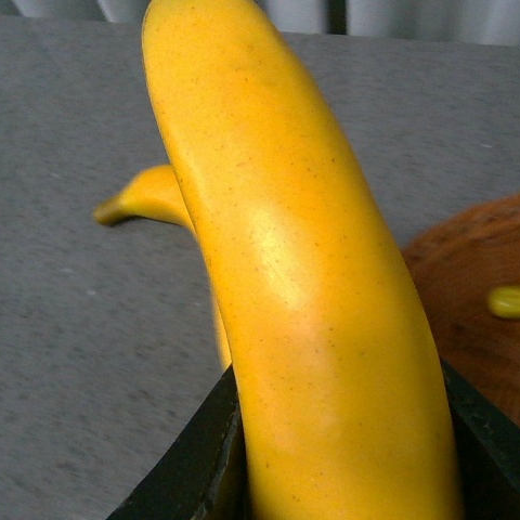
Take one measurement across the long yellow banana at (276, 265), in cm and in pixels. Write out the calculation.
Actual size ≈ 3.5 cm
Edges: (211, 282), (392, 237)
Apparent size = √((392 − 211)² + (282 − 237)²) = 187 px
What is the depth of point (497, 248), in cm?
20.3
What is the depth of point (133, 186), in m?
0.29
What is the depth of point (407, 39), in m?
0.39
